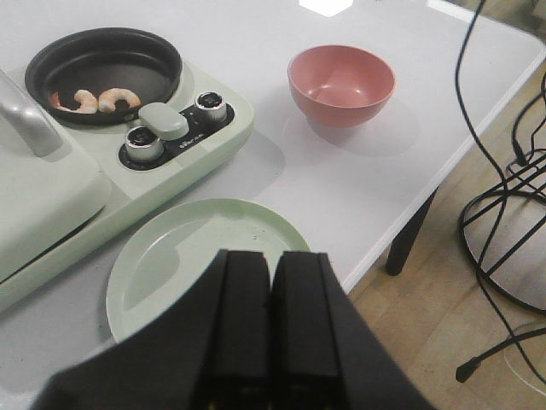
Can you tell how far the spot at pixel [300, 243] is from the camera? A rough figure will do.
about 41 cm

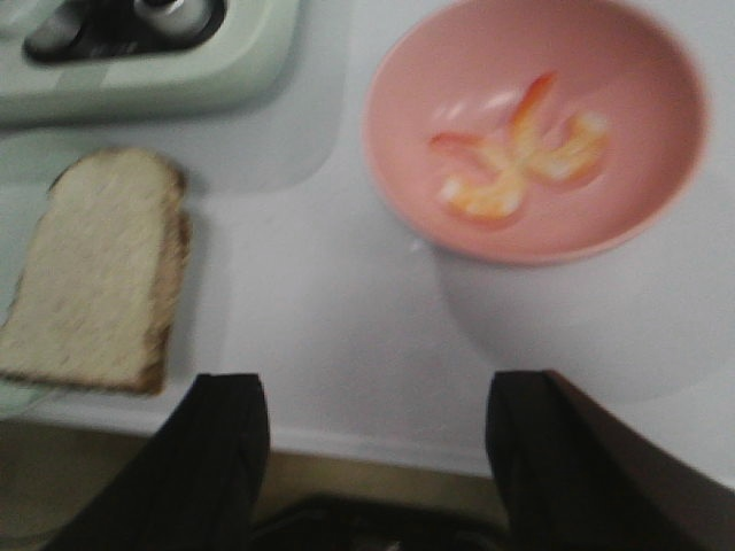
Can you tell how far the spot at pixel [170, 482] is from the camera? A rough figure will do.
about 9 cm

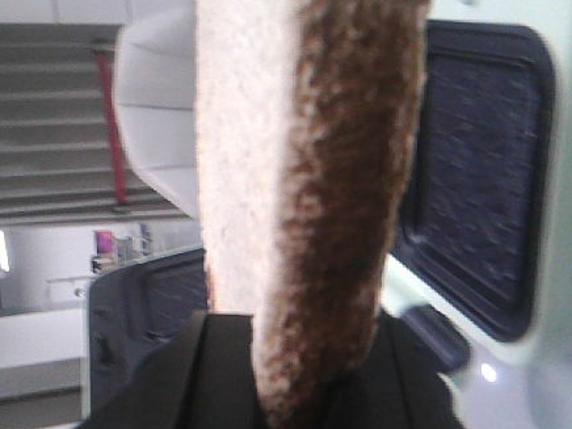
Can you tell how far the spot at pixel [244, 180] is from the camera? A rough figure will do.
about 14 cm

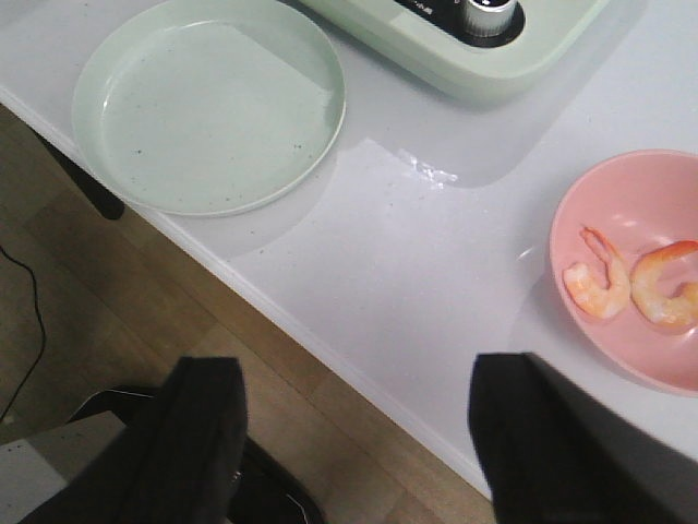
Can you tell how far the spot at pixel [514, 147] is from the camera? A rough figure will do.
about 38 cm

